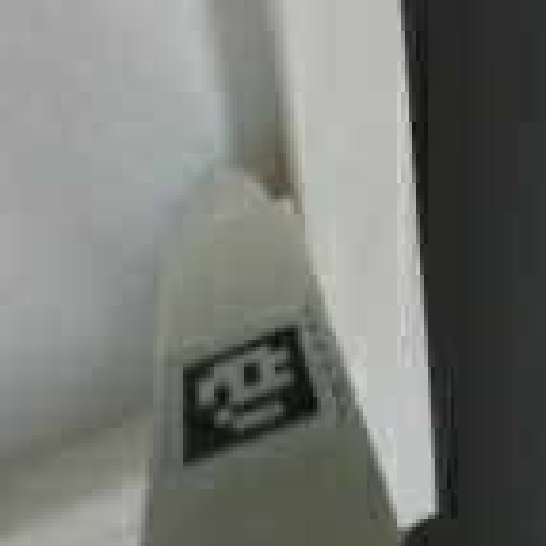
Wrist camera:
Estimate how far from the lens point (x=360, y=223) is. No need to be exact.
15 cm
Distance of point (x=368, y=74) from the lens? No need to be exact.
15 cm
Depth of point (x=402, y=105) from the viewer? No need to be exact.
15 cm
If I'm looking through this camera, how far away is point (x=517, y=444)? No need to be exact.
20 cm
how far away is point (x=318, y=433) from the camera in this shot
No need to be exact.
9 cm
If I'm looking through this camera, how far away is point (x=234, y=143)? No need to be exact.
17 cm
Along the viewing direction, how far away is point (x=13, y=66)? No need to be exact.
16 cm
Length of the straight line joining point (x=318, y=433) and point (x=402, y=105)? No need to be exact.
7 cm
